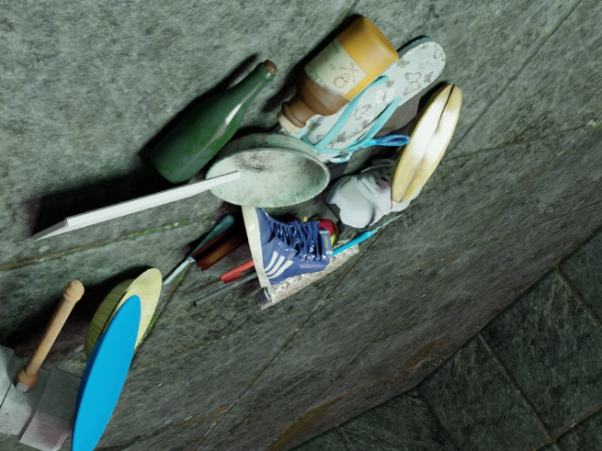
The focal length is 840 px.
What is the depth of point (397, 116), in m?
1.181
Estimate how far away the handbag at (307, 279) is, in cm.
146.9
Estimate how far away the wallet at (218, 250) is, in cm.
126.7
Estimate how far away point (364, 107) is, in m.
1.070
